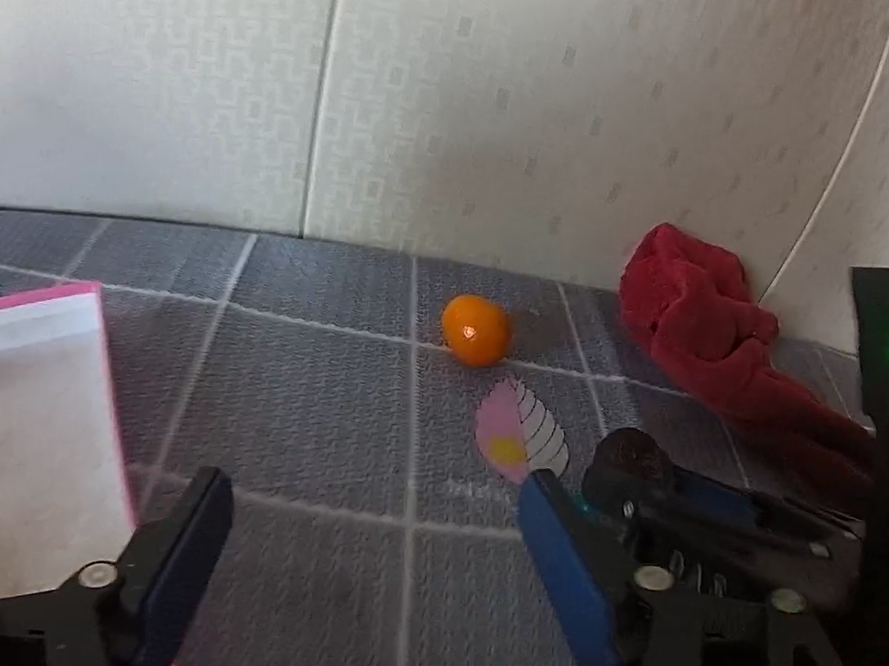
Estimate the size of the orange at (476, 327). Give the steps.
Physical span ≈ 3.6 cm
Edge pixels: (476, 295), (476, 367)
Span in pixels = 367 − 295 = 72 px
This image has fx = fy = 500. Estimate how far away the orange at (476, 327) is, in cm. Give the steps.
Distance = focal length × physical span ÷ span in pixels = 500 × 3.6 ÷ 72 = 25.0 cm
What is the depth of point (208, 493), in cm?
9.4
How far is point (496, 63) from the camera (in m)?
0.245
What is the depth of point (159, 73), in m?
0.247
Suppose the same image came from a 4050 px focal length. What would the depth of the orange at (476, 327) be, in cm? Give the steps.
Distance = focal length × physical span ÷ span in pixels = 4050 × 3.6 ÷ 72 = 202.5 cm
